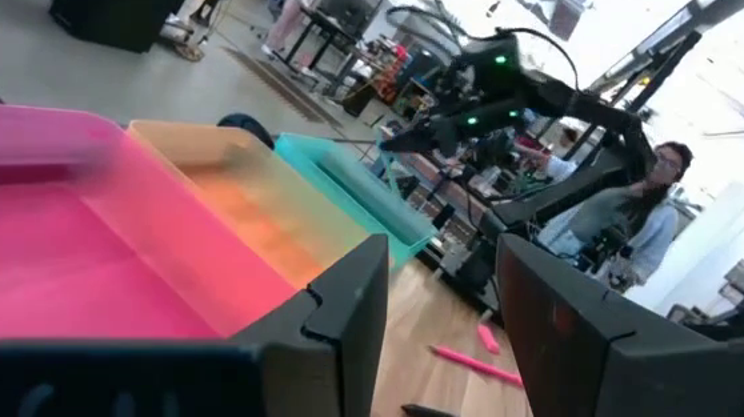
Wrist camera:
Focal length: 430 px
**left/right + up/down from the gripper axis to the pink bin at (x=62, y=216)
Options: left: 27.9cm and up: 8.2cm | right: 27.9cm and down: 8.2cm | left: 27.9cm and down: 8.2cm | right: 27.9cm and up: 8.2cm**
left: 27.9cm and down: 8.2cm

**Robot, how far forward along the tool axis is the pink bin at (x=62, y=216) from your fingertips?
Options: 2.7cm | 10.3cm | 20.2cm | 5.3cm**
20.2cm

